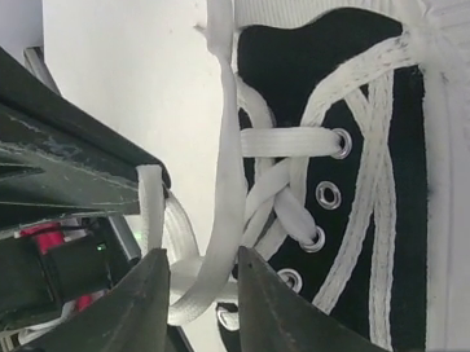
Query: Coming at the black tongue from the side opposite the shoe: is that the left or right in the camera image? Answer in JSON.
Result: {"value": "left"}
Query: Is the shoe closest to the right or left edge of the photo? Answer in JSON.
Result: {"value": "right"}
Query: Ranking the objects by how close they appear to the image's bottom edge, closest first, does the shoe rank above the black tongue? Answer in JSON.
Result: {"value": "yes"}
